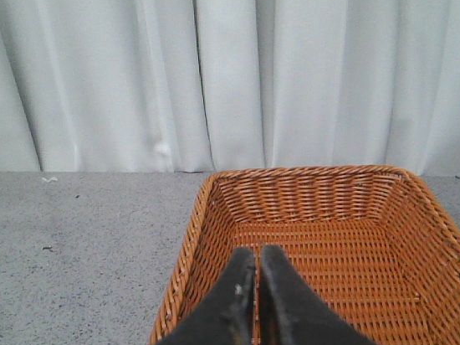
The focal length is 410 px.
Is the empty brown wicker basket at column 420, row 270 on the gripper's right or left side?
right
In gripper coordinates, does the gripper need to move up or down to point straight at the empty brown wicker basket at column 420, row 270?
down
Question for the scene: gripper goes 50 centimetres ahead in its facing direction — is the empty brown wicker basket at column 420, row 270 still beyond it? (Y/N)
N
